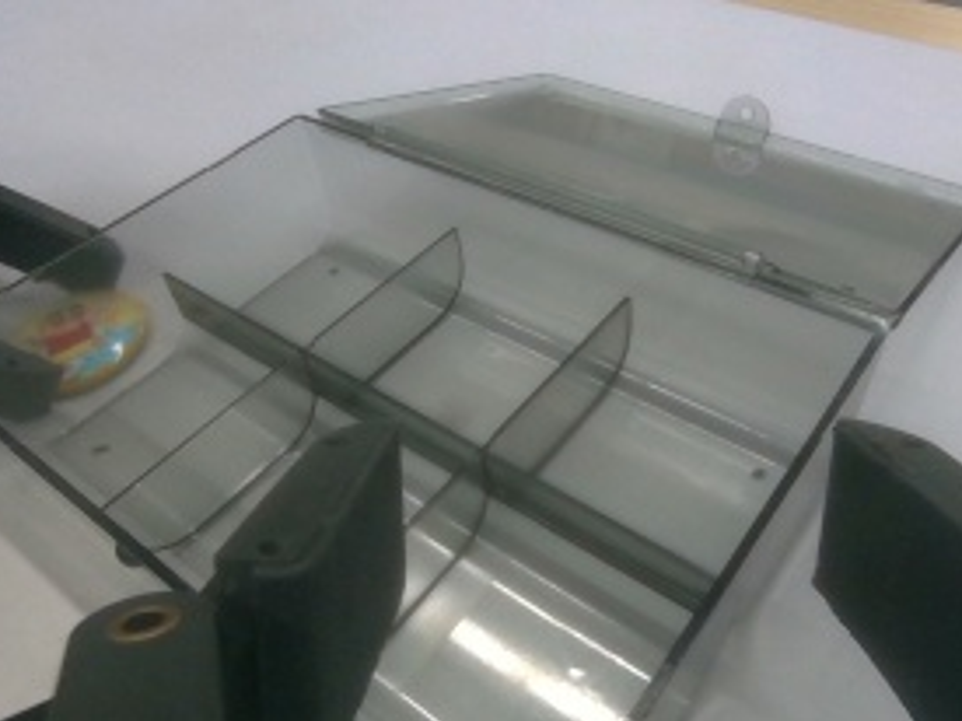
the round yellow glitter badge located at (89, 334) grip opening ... 1.1 in
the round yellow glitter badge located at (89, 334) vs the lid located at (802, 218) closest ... the round yellow glitter badge
